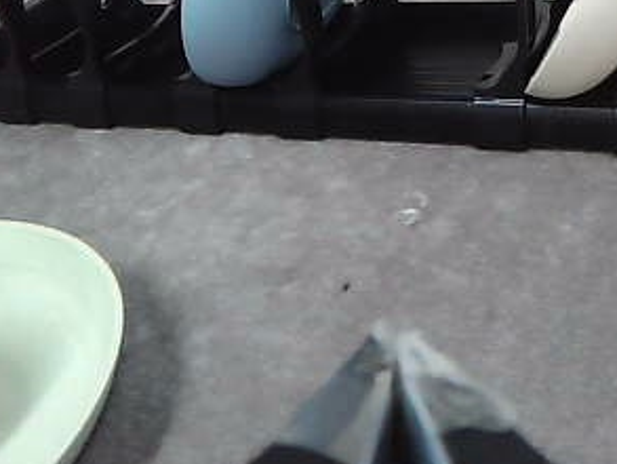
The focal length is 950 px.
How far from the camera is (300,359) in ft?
1.070

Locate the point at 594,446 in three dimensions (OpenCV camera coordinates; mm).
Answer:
(81, 61, 268)

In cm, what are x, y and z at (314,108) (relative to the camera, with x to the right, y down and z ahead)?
(0.3, -5.7, 43.7)

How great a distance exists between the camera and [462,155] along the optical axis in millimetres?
406

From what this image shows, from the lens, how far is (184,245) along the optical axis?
396mm

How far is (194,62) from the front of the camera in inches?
16.60

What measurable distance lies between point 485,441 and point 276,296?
260 mm

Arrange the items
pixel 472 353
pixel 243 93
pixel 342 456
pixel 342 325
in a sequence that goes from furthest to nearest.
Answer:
pixel 243 93, pixel 342 325, pixel 472 353, pixel 342 456

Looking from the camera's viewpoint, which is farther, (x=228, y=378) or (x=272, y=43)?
(x=272, y=43)

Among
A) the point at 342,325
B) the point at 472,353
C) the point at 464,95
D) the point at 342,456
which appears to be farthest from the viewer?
the point at 464,95

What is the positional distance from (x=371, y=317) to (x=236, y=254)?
0.241ft

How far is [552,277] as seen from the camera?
329mm

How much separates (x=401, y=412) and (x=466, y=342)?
0.678ft

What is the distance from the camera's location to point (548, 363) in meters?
0.297

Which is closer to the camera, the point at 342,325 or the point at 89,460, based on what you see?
the point at 89,460

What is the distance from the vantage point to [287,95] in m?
0.442

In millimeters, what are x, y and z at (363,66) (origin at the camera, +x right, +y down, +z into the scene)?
(28, -85, 482)

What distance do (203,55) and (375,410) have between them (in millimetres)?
326

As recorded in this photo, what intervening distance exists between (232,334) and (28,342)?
7.7cm

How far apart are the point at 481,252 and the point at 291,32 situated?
5.67 inches

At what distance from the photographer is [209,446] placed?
0.305 meters

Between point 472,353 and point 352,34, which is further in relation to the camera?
point 352,34

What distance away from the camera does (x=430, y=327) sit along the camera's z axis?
0.324 meters
